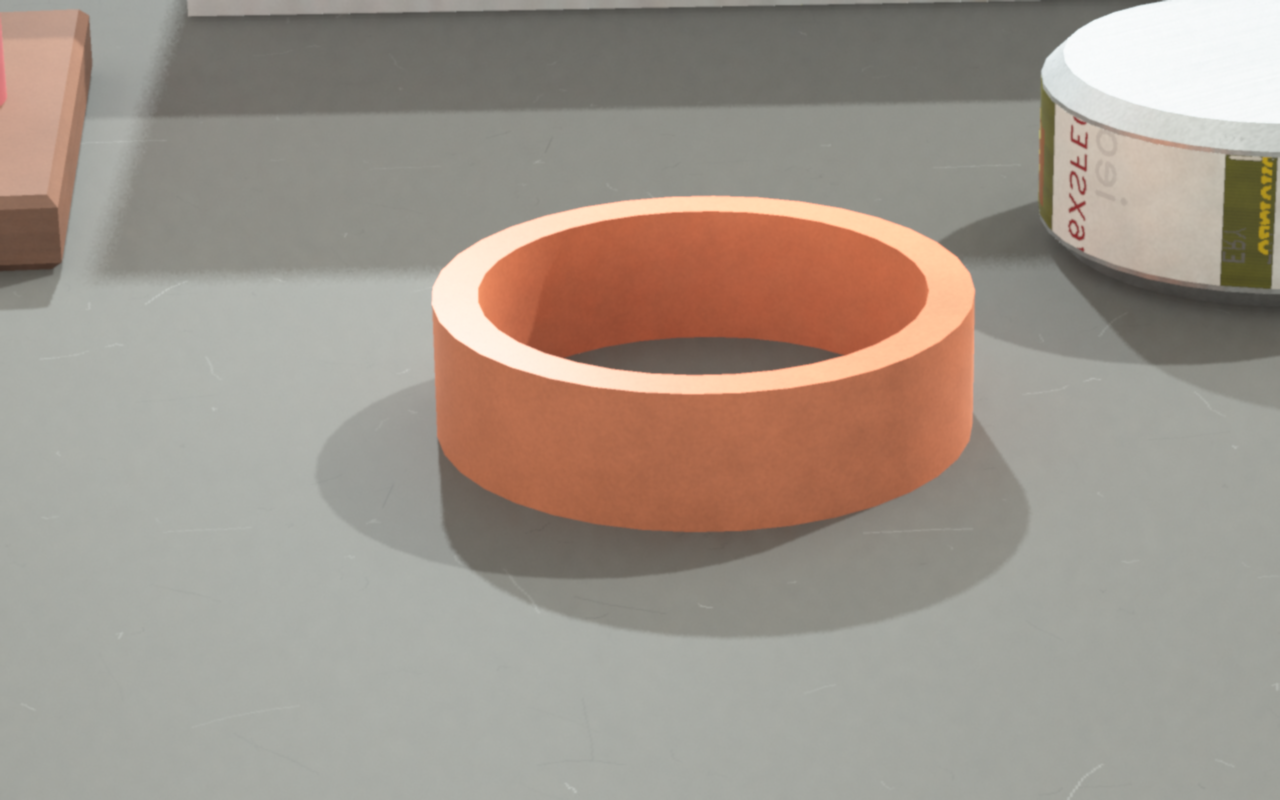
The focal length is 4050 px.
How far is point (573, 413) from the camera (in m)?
0.647
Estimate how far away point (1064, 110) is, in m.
0.743
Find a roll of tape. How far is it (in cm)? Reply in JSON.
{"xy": [704, 424], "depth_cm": 64.2}
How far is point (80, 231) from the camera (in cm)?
78.1
